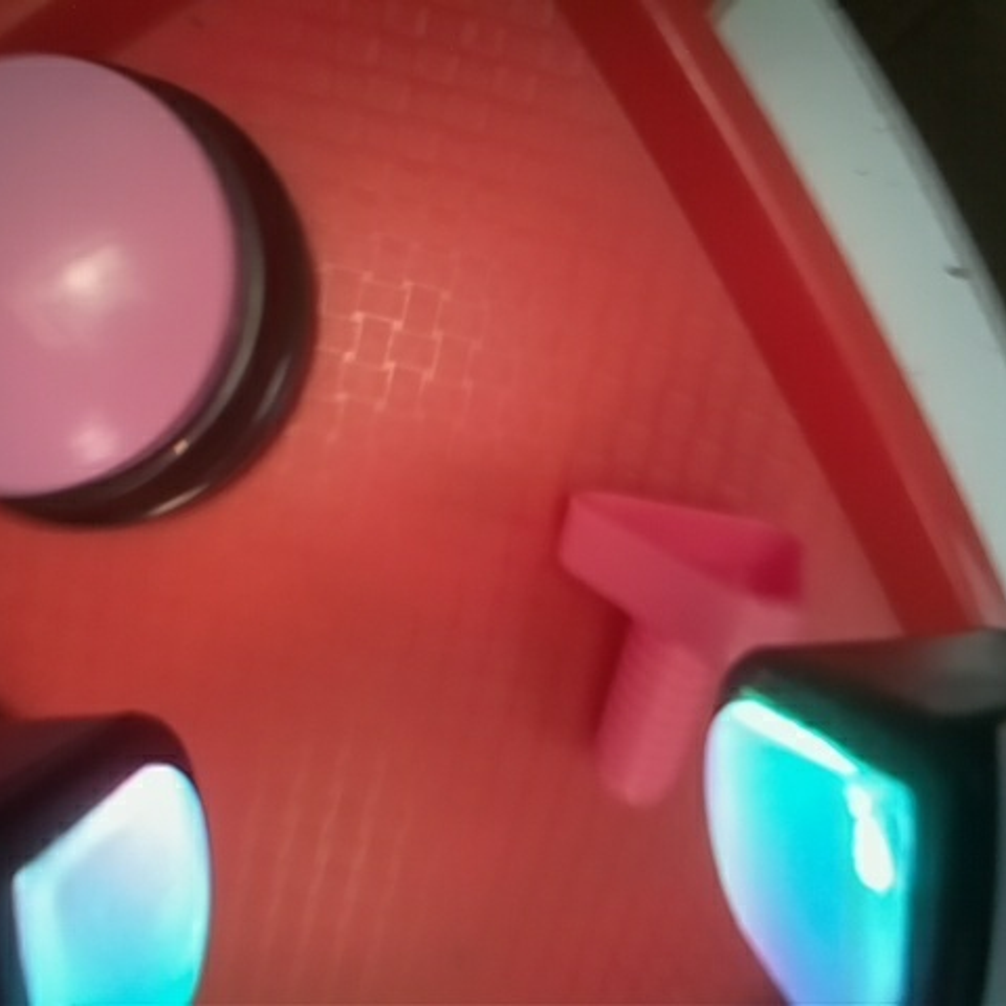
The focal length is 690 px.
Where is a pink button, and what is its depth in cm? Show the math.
Pixel: (30, 267)
Edges: (30, 57), (30, 493)
Size in the image = 493 − 57 = 436 px
Physical size ≈ 6.8 cm
Distance from the camera = focal length × physical size ÷ size in the image = 690 × 6.8 ÷ 436 = 10.8 cm
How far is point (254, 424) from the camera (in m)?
0.13
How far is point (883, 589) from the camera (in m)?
0.15
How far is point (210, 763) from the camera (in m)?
0.14
